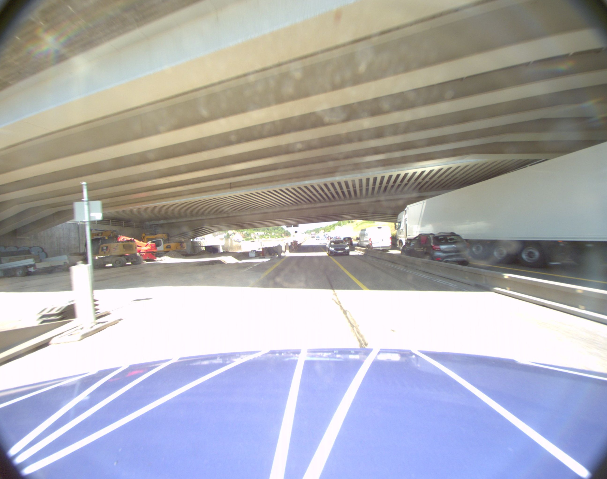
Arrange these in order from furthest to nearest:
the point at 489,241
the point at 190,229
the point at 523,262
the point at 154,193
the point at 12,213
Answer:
1. the point at 190,229
2. the point at 12,213
3. the point at 154,193
4. the point at 489,241
5. the point at 523,262

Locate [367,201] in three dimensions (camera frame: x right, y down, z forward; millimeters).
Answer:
(9355, -6125, 32007)

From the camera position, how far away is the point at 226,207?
30072mm

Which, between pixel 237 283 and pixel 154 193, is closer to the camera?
pixel 237 283

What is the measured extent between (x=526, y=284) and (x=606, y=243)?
7.88 feet

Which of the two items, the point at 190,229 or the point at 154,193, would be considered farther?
the point at 190,229

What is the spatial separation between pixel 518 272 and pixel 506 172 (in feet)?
60.6

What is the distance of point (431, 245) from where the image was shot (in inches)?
382

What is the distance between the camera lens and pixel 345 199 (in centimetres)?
2975

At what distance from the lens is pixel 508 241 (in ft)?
30.1

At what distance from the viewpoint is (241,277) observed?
9946 millimetres

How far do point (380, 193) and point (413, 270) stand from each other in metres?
19.3

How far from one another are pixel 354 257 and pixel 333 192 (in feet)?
34.7

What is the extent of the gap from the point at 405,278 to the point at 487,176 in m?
21.7

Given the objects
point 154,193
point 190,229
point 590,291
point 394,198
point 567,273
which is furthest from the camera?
point 190,229

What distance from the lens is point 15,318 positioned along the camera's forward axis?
606 cm

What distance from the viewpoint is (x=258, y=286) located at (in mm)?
7823

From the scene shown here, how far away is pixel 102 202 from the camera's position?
1602 cm

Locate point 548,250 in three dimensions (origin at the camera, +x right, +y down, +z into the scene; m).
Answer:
(8.92, 0.31, 7.79)

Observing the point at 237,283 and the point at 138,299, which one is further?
the point at 237,283

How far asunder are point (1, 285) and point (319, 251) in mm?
24545

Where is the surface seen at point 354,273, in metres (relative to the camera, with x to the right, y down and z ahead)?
(2.32, 1.44, 9.85)

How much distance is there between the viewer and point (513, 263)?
918 centimetres
